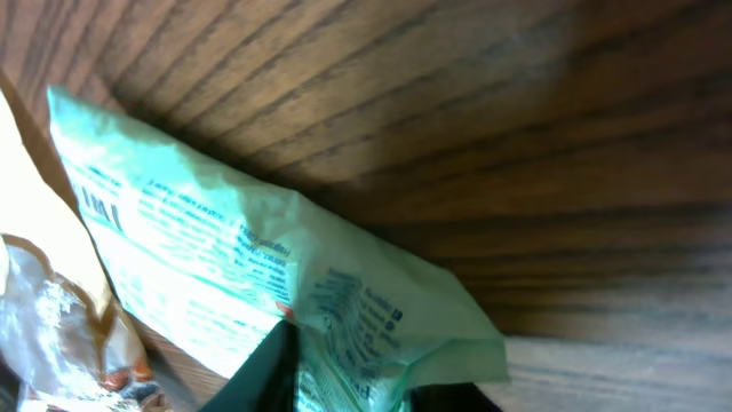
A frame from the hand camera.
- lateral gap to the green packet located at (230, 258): left 31 mm
